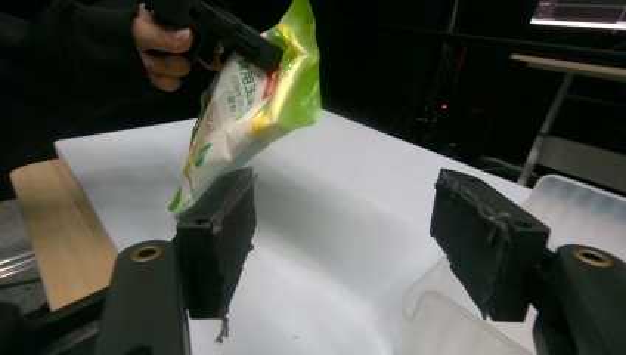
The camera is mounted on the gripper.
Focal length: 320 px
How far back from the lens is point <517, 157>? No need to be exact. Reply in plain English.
Around 200 cm.
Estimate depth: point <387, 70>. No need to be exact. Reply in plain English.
177 cm, roughly.
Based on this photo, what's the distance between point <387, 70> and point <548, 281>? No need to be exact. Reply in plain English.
About 185 cm.
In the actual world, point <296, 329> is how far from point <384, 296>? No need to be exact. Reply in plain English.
I get 8 cm.
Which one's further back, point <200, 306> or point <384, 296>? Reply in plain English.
Point <384, 296> is further away.
